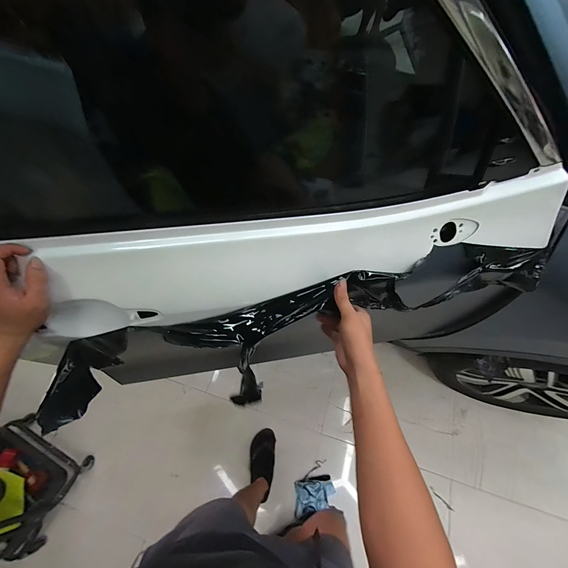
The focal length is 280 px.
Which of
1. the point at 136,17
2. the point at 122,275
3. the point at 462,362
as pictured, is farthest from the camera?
the point at 462,362

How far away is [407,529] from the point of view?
0.285 meters

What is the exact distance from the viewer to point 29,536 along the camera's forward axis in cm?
108.4

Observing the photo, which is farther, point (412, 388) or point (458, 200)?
point (412, 388)

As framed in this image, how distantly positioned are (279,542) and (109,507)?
1117mm

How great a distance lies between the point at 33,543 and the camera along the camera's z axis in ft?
3.643

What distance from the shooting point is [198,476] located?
51.83 inches

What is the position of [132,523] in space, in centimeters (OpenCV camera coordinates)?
(-66.7, 104.9, 122.1)

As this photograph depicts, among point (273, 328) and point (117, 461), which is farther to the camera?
point (117, 461)

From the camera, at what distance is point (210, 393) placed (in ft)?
4.760

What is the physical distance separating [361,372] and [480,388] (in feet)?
4.115

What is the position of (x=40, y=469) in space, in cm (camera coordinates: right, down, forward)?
(-96.7, 73.8, 110.8)

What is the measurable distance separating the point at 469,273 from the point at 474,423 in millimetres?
1187

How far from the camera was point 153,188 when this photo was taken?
91.4 cm

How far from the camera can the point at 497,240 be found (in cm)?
53.0

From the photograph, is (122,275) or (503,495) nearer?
(122,275)

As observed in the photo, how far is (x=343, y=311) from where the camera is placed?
1.443ft

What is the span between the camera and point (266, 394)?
4.653 feet

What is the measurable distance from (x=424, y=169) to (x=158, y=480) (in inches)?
110.08

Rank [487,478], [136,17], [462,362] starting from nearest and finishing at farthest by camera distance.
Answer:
[136,17] < [462,362] < [487,478]

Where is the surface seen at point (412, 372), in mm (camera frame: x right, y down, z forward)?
(686, 470, 1482)

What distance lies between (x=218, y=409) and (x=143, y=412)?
0.376 m

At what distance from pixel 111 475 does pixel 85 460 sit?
0.457 feet
